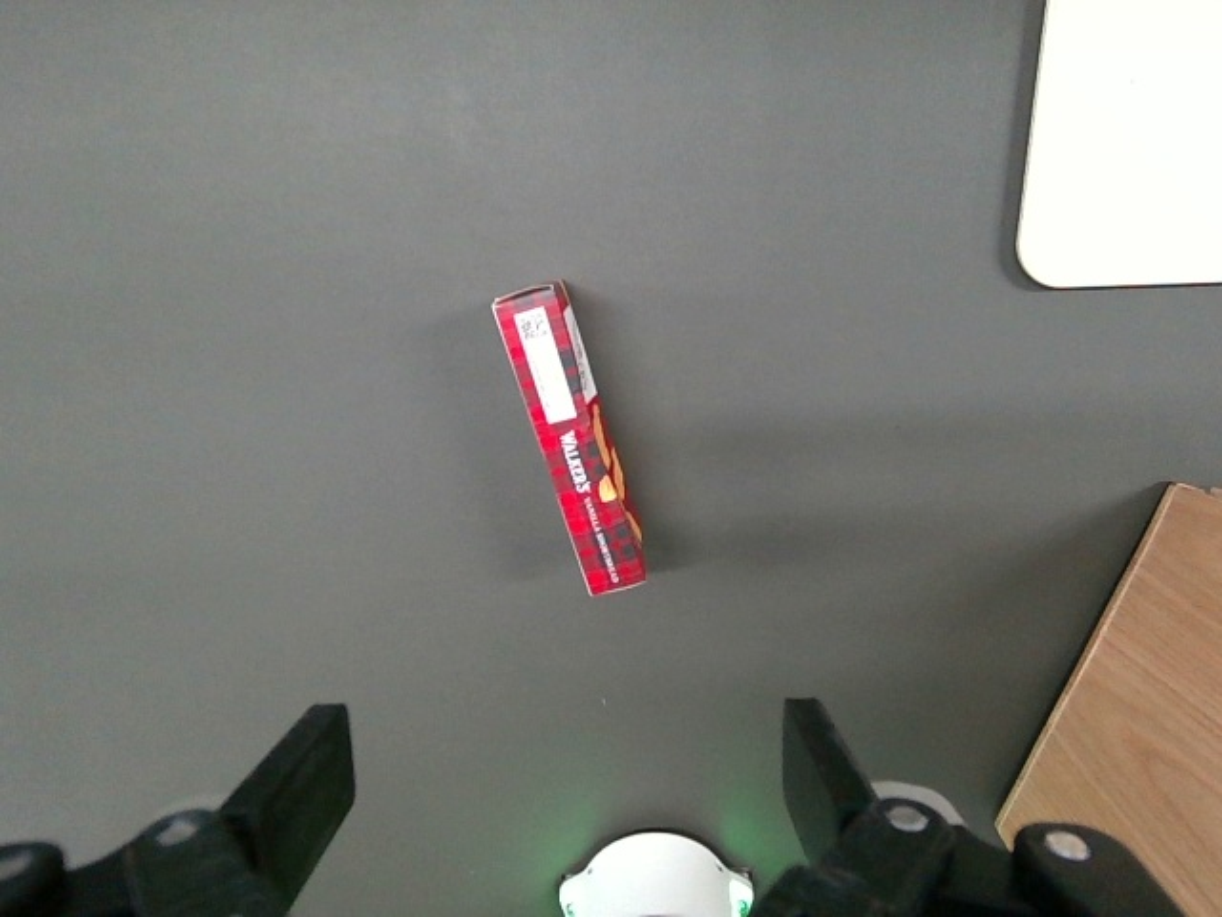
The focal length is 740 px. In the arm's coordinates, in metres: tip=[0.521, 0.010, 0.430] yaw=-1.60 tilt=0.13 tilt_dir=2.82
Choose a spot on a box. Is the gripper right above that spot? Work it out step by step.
Box: pixel (537, 323)
Spot straight below the gripper: (616, 379)
Gap right in the image ~ -0.048 m
Gap up in the image ~ 0.052 m
Image right, in the arm's axes = (cos(yaw), sin(yaw)) = (cos(-1.60), sin(-1.60)) = (-0.029, -1.000)
Image up, in the arm's axes = (-sin(yaw), cos(yaw)) = (1.000, -0.029)
Move = gap right * image right + gap up * image up = -0.048 * (-0.029, -1.000) + 0.052 * (1.000, -0.029) = (0.053, 0.046) m
Goal = tip + move = (0.521, 0.010) + (0.053, 0.046) = (0.574, 0.056) m
Distance to move = sqrt(0.053**2 + 0.046**2) = 0.070 m
Lined up (within 0.02 m)? 0.070 >= 0.02, so no
